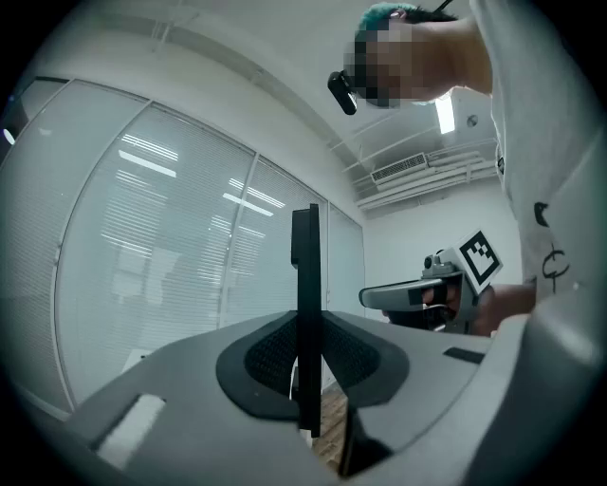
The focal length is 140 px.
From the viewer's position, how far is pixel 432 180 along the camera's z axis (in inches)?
63.61

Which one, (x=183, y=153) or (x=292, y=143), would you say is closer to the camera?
(x=183, y=153)

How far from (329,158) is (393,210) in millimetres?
1535

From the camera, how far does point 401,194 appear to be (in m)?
2.028

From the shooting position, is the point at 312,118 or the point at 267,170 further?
the point at 312,118

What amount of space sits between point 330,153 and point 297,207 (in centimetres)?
153.7

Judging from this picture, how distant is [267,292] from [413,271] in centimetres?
213.7

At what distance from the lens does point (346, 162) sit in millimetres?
2518

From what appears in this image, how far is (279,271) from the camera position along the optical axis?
1161 millimetres

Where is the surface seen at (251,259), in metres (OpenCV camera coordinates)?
(-0.391, 0.130, 1.014)

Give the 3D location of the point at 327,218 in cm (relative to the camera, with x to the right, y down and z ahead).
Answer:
(29.1, -29.6, 178.7)

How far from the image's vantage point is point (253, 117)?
3.942 feet

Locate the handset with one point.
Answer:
(306, 312)

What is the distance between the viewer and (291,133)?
5.243 ft

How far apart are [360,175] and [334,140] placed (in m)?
0.898

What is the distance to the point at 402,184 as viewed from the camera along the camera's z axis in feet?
6.431

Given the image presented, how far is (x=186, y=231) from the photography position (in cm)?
72.5

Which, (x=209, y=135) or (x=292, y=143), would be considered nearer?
(x=209, y=135)
